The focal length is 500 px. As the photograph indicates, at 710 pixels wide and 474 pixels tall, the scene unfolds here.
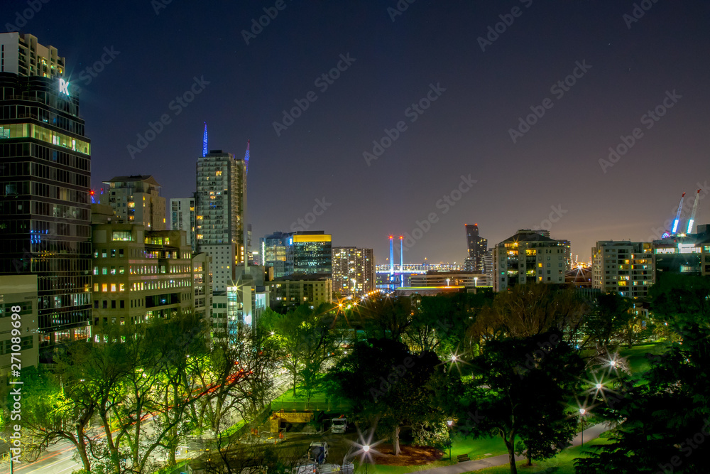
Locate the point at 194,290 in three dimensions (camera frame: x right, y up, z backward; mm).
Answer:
(-18014, -5991, -56625)

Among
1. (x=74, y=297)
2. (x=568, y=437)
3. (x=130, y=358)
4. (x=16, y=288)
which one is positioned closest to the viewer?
(x=568, y=437)

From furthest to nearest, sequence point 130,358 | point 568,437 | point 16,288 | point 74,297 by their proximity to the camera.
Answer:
point 74,297, point 16,288, point 130,358, point 568,437

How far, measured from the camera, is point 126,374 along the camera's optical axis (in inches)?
844

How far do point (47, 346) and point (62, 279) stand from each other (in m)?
5.31

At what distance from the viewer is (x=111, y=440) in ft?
64.2

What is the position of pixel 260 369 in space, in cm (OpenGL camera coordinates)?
(-506, -706, -2689)

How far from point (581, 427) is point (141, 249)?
3782 centimetres

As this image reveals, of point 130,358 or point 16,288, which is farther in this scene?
point 16,288

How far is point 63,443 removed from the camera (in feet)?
86.5

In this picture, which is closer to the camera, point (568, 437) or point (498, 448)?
point (568, 437)

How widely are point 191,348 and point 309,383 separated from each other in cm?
852

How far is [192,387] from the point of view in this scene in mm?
25375

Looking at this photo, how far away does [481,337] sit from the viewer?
1345 inches

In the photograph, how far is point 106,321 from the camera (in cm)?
3841

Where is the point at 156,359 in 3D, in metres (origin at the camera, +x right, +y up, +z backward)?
(-9.83, -6.05, -24.92)

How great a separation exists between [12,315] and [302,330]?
18.7m

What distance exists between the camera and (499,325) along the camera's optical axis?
32156 millimetres

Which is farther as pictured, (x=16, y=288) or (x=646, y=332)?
(x=646, y=332)

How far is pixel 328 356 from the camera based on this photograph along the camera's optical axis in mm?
37188

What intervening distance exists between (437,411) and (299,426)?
901cm

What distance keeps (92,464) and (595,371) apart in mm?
26991

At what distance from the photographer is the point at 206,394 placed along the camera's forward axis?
2583cm
